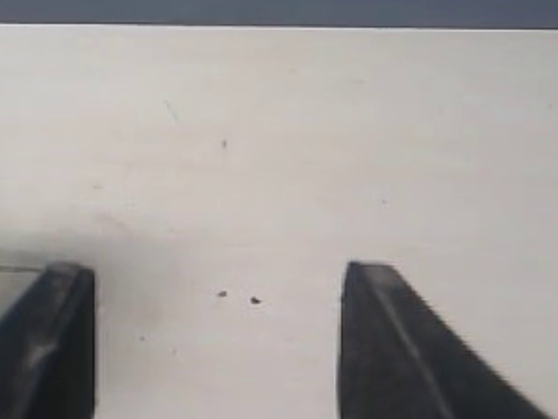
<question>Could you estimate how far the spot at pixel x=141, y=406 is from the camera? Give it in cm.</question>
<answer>about 38.2 cm</answer>
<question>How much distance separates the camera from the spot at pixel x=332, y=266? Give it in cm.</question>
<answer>about 45.4 cm</answer>
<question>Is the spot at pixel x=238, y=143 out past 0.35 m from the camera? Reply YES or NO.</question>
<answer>YES</answer>
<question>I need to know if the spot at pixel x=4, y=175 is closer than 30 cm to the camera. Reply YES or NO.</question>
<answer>NO</answer>
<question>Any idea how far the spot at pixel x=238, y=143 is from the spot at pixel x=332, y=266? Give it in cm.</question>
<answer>about 12.5 cm</answer>
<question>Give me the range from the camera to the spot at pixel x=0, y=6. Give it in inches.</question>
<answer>about 36.7 in</answer>
